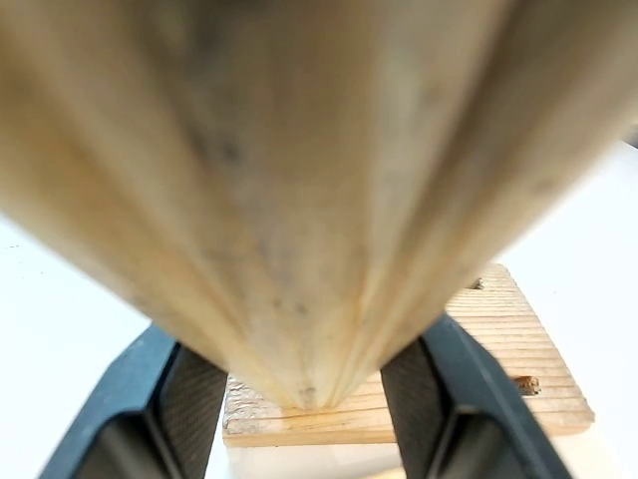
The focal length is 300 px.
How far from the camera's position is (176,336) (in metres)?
0.066

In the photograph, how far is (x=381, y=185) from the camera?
4.2cm

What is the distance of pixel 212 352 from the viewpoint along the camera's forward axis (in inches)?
2.73

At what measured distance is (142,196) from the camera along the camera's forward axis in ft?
0.139

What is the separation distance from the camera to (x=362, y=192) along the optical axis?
0.042 m

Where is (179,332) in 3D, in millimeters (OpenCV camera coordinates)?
(-28, 16, 65)

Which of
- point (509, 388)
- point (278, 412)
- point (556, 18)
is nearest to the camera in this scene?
point (556, 18)

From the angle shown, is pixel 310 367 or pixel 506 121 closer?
pixel 506 121

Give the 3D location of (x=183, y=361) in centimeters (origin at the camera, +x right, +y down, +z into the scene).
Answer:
(-2.8, 2.2, 6.5)

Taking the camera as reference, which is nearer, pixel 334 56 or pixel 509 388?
pixel 334 56

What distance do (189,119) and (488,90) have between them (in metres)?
0.036

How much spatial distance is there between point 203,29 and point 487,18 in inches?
1.19

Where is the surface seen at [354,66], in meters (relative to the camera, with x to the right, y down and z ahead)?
(0.005, -0.021, 0.034)

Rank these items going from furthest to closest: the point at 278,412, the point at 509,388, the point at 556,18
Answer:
the point at 278,412 → the point at 509,388 → the point at 556,18

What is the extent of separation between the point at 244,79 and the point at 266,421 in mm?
117

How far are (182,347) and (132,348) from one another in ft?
0.036

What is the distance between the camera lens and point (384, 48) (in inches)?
1.29

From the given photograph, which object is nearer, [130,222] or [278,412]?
[130,222]

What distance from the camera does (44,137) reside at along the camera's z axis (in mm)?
38

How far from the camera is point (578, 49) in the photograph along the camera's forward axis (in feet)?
0.111

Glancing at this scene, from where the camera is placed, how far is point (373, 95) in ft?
0.116
